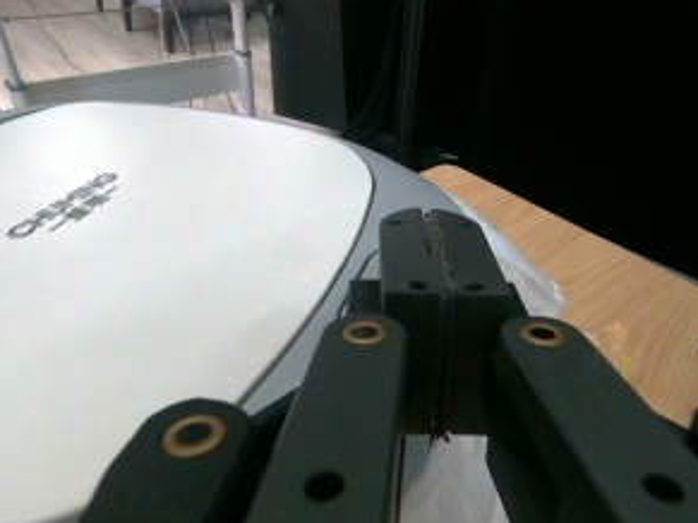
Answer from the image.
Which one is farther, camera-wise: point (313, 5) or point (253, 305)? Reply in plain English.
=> As for point (313, 5) and point (253, 305), the farther away is point (313, 5).
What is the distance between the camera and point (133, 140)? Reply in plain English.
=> Point (133, 140) has a depth from the camera of 0.189m.
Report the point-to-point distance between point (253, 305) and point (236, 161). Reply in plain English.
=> The segment joining point (253, 305) and point (236, 161) has a length of 0.073m.
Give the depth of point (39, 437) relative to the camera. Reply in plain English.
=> Looking through the camera, point (39, 437) is about 0.095m away.
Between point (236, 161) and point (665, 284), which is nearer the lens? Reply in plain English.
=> The nearer to the camera, of point (665, 284) and point (236, 161), is point (236, 161).
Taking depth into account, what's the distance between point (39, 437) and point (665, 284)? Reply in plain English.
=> Going straight from point (39, 437) to point (665, 284) covers 0.597m.
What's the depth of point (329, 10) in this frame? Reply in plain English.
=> The distance between the lens and point (329, 10) is 1.709m.
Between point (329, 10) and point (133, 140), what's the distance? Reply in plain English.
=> The distance separating point (329, 10) and point (133, 140) is roughly 1.708m.
